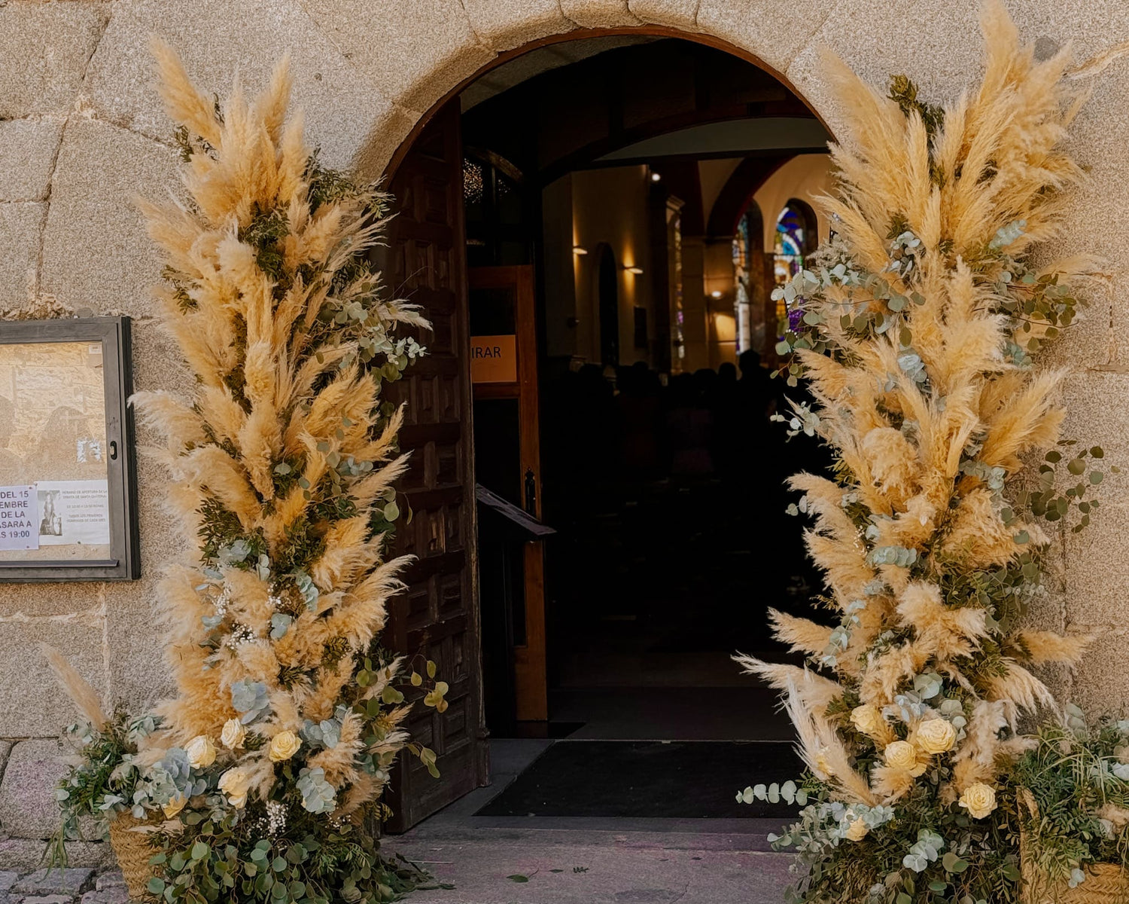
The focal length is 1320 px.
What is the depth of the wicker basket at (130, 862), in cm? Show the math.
Endpoints: (118, 814), (148, 899)
Real size: about 25.3 cm
Size in pixels = sqrt((148 - 118)^2 + (899 - 814)^2) = 90 px
Distance = focal length * real size / size in pixels = 1320 * 25.3 / 90 = 371.1 cm
